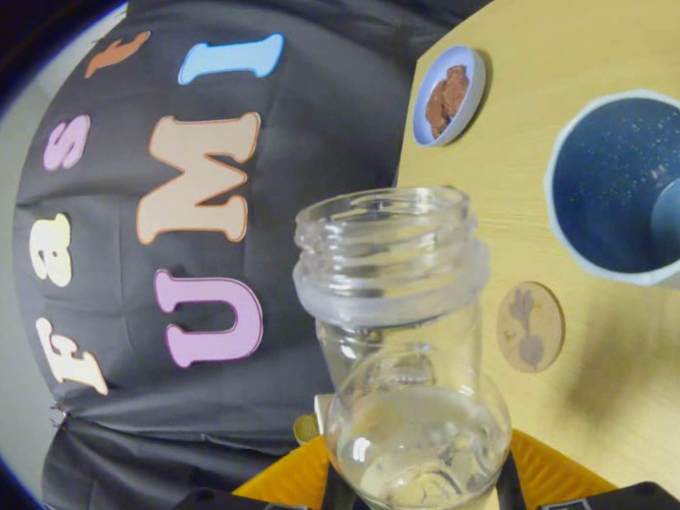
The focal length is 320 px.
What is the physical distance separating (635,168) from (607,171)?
23 mm

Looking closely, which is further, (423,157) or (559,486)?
(423,157)

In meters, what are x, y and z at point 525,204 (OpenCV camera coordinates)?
(0.164, -0.059, 0.257)

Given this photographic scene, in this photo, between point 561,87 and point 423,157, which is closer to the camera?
point 561,87

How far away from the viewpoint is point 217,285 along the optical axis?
76.3 cm

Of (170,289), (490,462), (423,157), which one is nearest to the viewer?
(490,462)

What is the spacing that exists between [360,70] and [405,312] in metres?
0.865

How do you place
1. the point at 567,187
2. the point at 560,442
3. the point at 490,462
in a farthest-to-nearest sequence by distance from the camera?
the point at 560,442
the point at 567,187
the point at 490,462

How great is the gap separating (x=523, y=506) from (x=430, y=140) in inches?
19.80

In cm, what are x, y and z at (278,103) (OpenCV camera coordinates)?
(-18.2, -43.4, 72.1)

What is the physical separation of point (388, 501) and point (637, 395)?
17.5cm

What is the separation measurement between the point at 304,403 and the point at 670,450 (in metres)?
0.873

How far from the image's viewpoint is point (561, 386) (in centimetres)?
17.7

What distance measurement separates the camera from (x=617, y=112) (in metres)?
0.086

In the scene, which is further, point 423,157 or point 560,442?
point 423,157

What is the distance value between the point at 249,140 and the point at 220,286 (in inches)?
15.91

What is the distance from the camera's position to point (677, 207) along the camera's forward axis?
0.348ft

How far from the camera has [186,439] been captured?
769 mm

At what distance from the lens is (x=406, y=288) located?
6.7cm

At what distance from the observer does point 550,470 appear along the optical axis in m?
0.066

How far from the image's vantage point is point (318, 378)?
81.9cm

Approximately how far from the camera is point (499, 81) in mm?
315

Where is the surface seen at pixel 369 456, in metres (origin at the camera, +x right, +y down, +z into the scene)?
(0.005, 0.070, 0.081)
